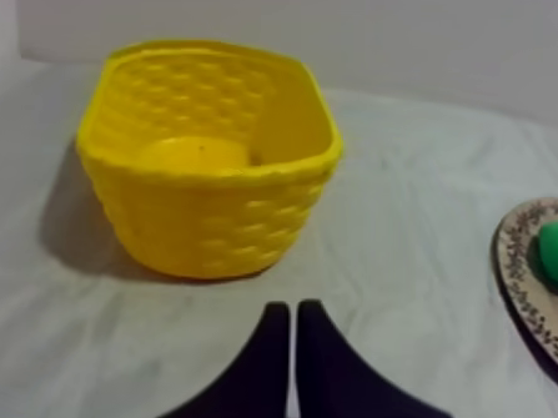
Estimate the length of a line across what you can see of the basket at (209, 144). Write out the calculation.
Actual span ≈ 17.7 cm
Opposite edges: (80, 129), (321, 189)
Apparent span = √((321 - 80)² + (189 - 129)²) = 248 px
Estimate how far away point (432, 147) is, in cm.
59.6
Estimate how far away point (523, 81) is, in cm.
68.4
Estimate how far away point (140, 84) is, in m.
0.455
